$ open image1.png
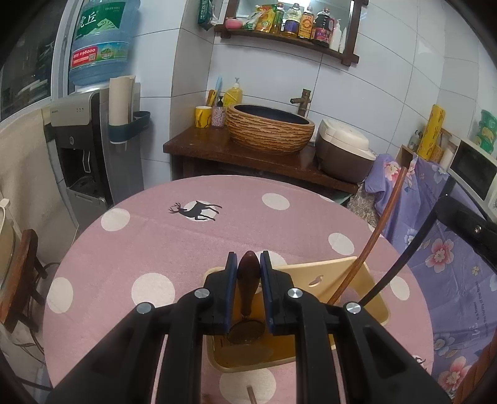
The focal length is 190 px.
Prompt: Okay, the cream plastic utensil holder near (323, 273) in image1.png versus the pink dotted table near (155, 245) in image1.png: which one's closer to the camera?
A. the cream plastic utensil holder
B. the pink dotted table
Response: A

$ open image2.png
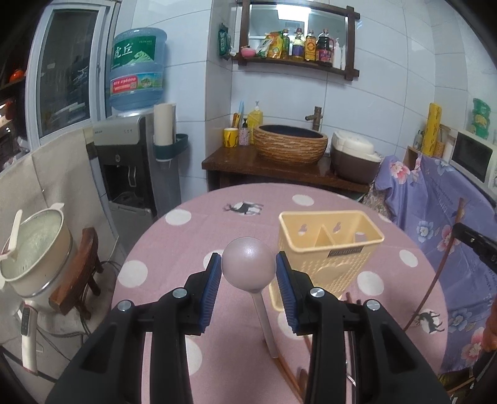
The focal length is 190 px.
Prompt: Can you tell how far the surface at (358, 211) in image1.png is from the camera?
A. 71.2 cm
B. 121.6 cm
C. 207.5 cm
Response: A

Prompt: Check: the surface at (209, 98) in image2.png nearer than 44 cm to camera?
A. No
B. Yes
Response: A

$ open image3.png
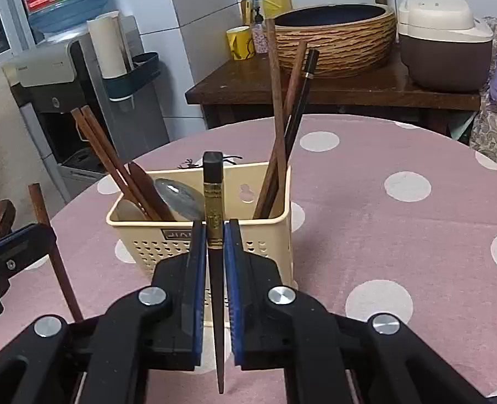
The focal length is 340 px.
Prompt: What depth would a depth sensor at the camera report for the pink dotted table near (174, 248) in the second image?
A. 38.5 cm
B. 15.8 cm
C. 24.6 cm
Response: A

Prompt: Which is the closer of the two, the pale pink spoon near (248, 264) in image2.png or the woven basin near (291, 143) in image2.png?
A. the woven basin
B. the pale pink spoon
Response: B

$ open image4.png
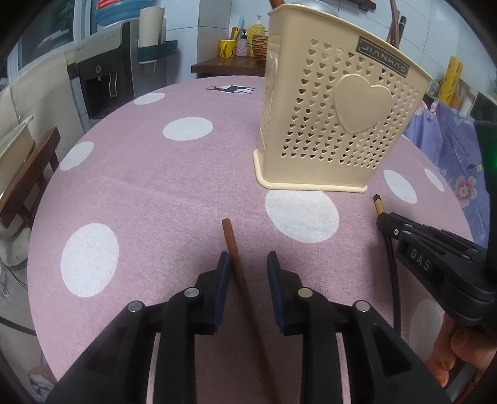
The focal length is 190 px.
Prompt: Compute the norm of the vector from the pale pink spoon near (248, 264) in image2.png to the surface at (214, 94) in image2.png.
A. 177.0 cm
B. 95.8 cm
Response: B

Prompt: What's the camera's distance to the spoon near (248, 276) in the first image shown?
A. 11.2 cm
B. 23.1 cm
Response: A

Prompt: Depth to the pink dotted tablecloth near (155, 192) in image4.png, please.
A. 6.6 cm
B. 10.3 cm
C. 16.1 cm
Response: C

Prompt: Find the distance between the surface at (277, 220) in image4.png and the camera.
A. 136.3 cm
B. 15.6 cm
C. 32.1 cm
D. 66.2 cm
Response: B

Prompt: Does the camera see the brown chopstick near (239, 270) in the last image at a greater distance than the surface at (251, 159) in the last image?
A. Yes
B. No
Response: B

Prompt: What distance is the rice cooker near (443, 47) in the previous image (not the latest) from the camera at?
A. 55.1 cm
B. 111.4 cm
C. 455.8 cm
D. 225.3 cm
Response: A

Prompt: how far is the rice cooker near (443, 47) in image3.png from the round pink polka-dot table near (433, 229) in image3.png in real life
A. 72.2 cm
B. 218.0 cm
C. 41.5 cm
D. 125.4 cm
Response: C

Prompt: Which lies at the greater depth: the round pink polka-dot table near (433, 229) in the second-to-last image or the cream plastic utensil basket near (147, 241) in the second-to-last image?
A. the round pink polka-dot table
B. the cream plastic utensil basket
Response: A

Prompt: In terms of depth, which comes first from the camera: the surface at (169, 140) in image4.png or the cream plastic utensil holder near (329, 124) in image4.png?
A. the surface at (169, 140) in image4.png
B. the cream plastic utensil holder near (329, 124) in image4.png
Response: B

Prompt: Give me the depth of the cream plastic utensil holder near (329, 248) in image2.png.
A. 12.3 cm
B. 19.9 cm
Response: B

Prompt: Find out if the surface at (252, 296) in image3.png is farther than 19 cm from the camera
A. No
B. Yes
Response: A

